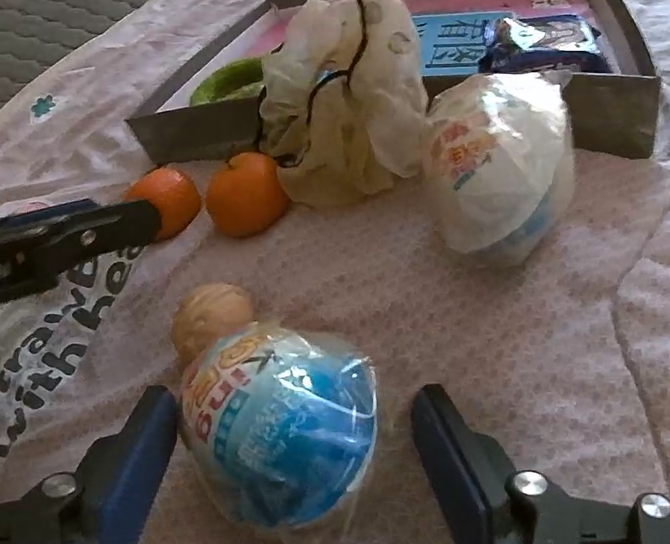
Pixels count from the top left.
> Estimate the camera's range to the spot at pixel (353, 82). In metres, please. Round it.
0.15 m, roughly.
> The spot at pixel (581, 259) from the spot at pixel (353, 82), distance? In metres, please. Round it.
They're about 0.10 m apart.
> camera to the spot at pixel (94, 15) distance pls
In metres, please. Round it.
The camera is 0.74 m from the spot at pixel (94, 15).
